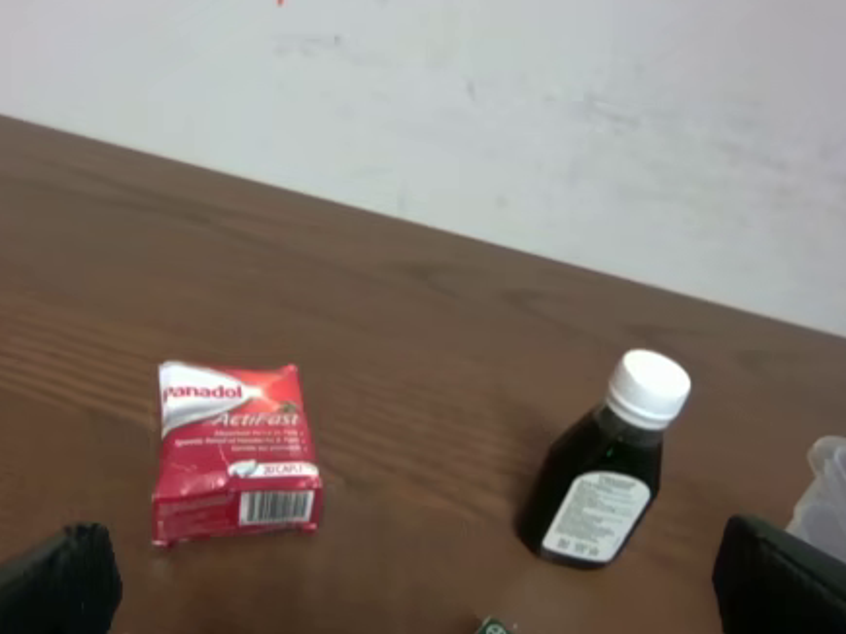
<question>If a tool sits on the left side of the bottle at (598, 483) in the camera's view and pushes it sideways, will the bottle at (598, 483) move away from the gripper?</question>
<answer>Yes</answer>
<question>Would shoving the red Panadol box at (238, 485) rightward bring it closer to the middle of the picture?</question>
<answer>Yes</answer>
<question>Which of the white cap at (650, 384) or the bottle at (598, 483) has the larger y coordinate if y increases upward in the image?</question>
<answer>The white cap</answer>
